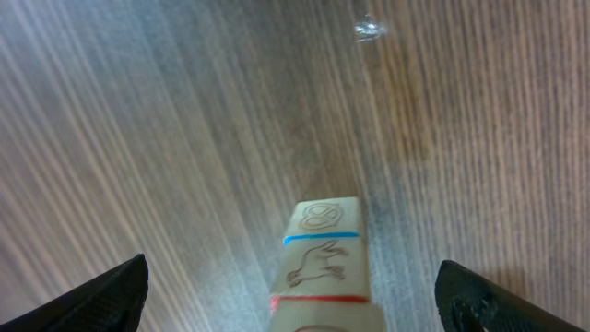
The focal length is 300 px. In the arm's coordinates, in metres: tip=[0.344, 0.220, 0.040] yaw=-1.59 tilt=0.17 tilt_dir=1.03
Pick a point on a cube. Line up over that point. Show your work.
Cube: pixel (324, 218)
Spot straight below the gripper: (291, 275)
Error right in the picture ≈ 0.009 m
Error up in the picture ≈ 0.004 m
Picture right, in the arm's axes = (cos(yaw), sin(yaw)) = (cos(-1.59), sin(-1.59)) = (-0.019, -1.000)
Picture up, in the arm's axes = (-sin(yaw), cos(yaw)) = (1.000, -0.019)
Move = error right · picture right + error up · picture up = 0.009 · (-0.019, -1.000) + 0.004 · (1.000, -0.019) = (0.004, -0.009) m
Target = tip + move = (0.344, 0.220) + (0.004, -0.009) = (0.348, 0.211) m
Distance to move = √(0.004² + (-0.009)²) = 0.010 m
Lined up before the move (within 0.02 m)? 0.010 < 0.02, so yes
